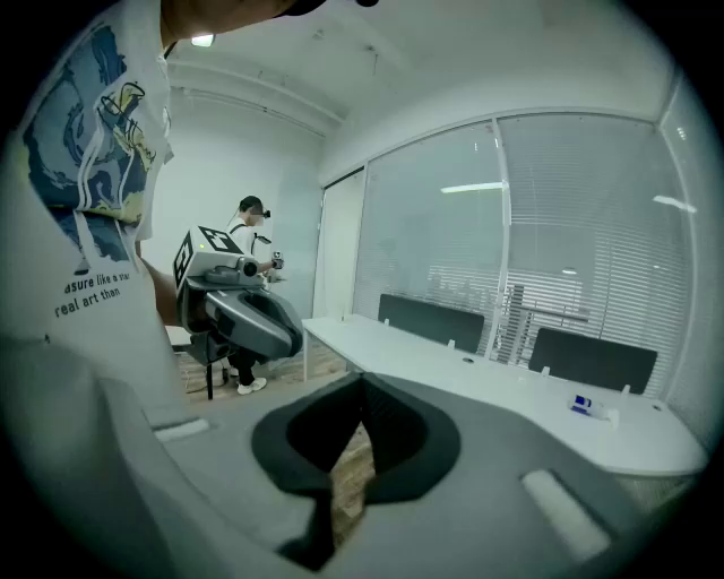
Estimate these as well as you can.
Not the pixel distance, the real one: how far is point (296, 373) from point (449, 285)? Roughly is fine. Answer in a sentence. The segment joining point (296, 373) and point (449, 285) has a length of 1.8 metres.
Distance of point (296, 373) from the lens? Roughly is fine. Answer in a sentence. Point (296, 373) is at a depth of 1.7 metres.
Depth estimate for point (276, 208), please. Roughly is fine. Answer in a sentence. The camera sees point (276, 208) at a depth of 2.1 metres.
Compute the norm of the vector from point (283, 348) to point (336, 293). Roughly is fine. Answer in a sentence. In the real scene, point (283, 348) and point (336, 293) are separated by 1.9 metres, point to point.
Please identify which of point (336, 293) and point (449, 184) is nearest the camera. Answer in a sentence. The nearer to the camera, of point (336, 293) and point (449, 184), is point (449, 184).
